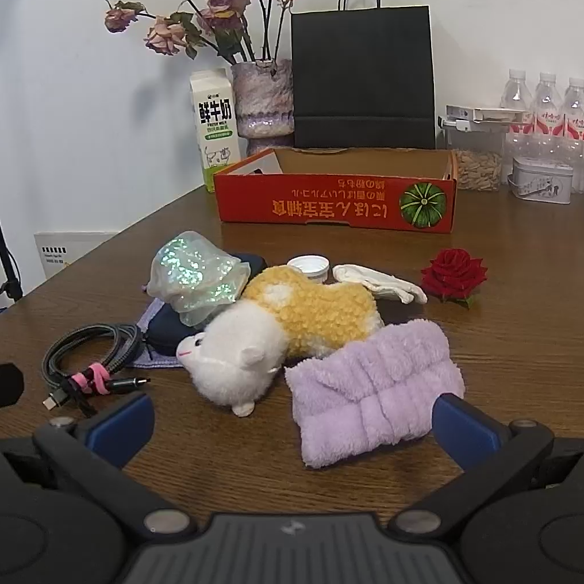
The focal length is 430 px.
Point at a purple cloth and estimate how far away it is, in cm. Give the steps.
Location: (368, 396)
Edges: (358, 341), (390, 444)
Size in the image = sqrt((390 - 358)**2 + (444 - 341)**2) = 108 px
Physical size ~ 5.5 cm
Distance = focal length * physical size / size in the image = 430 * 5.5 / 108 = 21.9 cm
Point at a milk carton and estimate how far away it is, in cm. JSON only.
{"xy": [211, 87], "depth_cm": 68.7}
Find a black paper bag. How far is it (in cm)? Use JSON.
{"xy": [361, 66], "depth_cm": 63.6}
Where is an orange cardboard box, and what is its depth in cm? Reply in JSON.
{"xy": [368, 188], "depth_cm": 50.0}
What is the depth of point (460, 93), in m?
0.696
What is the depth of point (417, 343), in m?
0.221
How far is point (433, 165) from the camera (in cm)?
66.2
